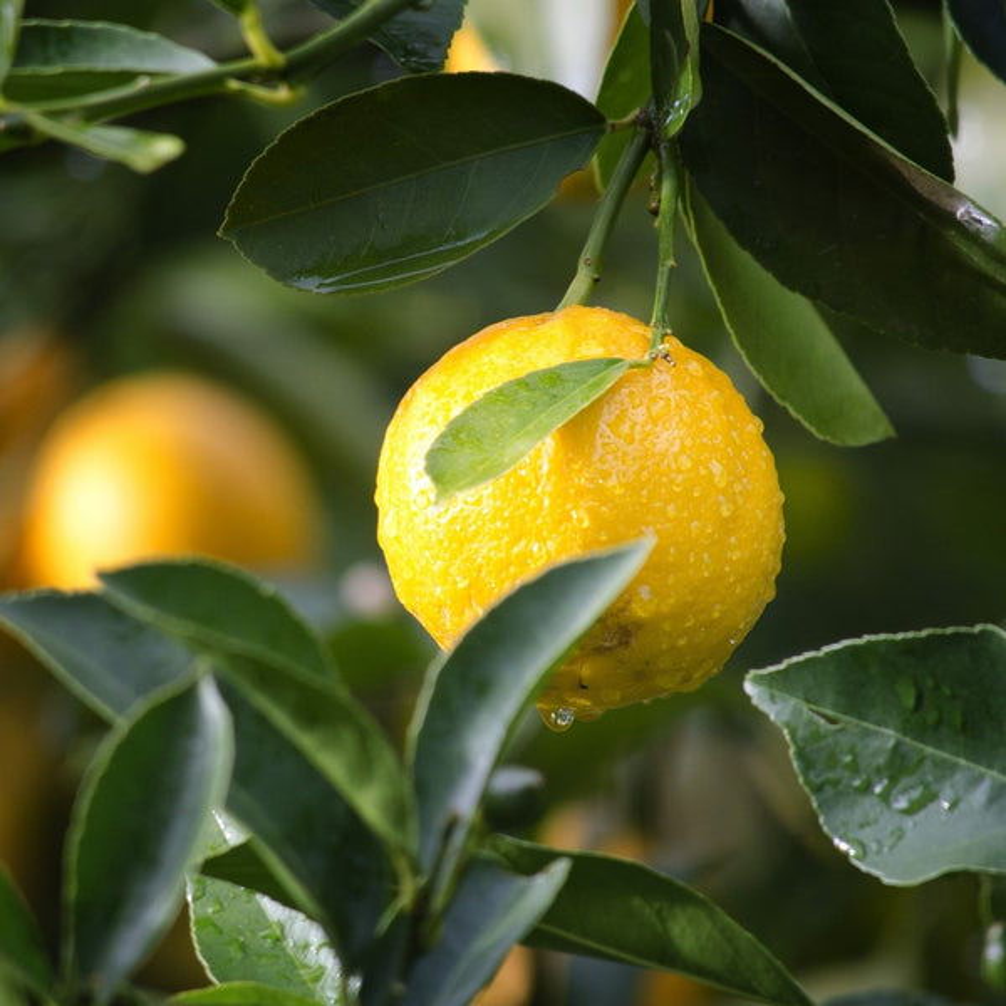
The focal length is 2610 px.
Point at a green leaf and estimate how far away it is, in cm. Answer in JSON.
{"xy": [406, 178], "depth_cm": 44.6}
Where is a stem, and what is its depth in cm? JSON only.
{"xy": [606, 220], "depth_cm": 44.4}
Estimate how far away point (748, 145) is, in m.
0.446
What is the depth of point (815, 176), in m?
0.444
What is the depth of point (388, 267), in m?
0.447
